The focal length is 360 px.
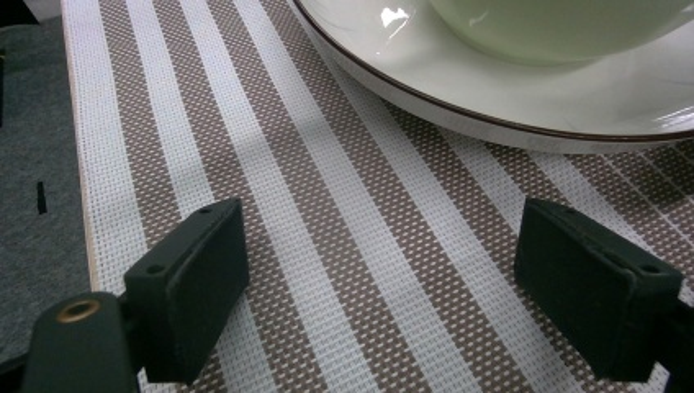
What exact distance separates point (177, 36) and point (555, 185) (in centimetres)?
16.1

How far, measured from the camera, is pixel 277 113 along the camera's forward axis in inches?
5.19

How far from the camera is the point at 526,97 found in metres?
0.131

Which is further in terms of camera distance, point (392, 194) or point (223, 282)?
point (392, 194)

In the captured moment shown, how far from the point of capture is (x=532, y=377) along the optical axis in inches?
3.51

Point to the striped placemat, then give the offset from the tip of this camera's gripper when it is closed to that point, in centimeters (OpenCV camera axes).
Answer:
(328, 246), offset (-1.5, 0.8, -0.7)

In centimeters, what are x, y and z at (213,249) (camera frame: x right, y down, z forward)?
(-2.8, 1.1, 7.3)

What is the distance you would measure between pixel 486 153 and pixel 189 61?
12.3 cm

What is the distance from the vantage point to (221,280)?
76 mm

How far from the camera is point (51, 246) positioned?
791mm

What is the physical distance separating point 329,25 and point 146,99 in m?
0.075

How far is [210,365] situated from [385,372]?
4.5 cm

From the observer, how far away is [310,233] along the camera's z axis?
108 mm

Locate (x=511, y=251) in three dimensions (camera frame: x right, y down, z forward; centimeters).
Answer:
(4.9, 1.6, 10.6)

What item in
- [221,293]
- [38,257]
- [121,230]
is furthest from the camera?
[38,257]

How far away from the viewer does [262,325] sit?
3.77 inches

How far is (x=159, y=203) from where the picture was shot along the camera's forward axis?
4.45 inches

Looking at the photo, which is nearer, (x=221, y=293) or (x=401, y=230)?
(x=221, y=293)
